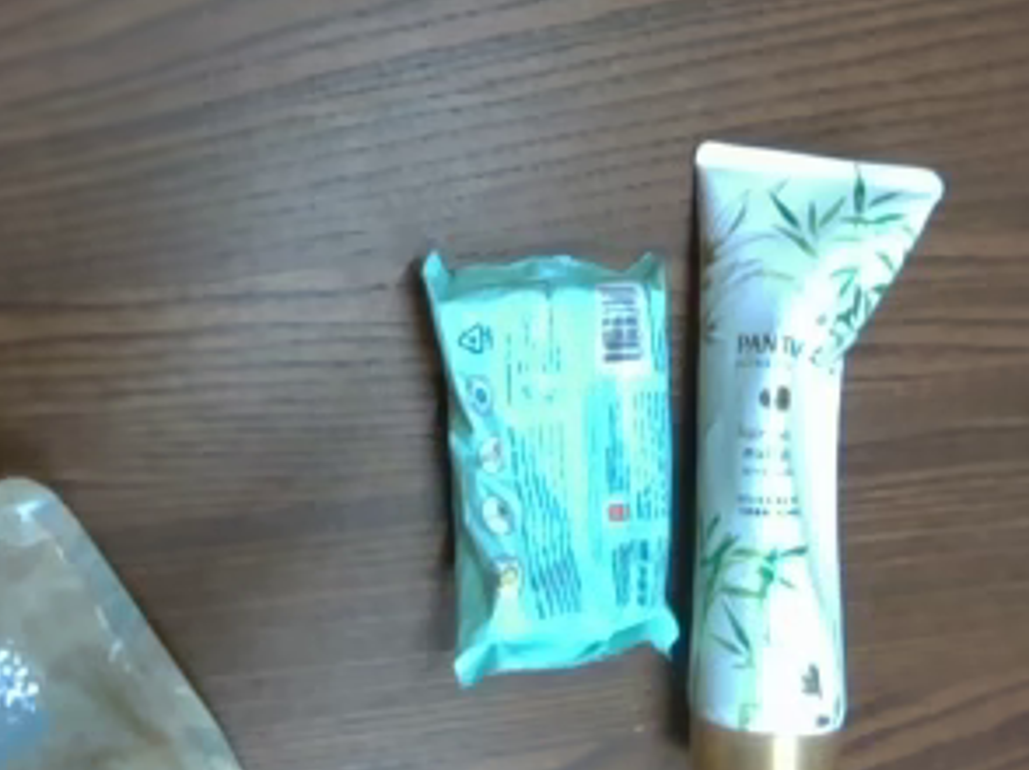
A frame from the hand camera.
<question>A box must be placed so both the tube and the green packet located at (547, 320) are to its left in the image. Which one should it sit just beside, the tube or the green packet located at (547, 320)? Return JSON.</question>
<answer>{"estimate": "the tube"}</answer>
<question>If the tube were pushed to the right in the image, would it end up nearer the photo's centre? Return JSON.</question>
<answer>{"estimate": "no"}</answer>
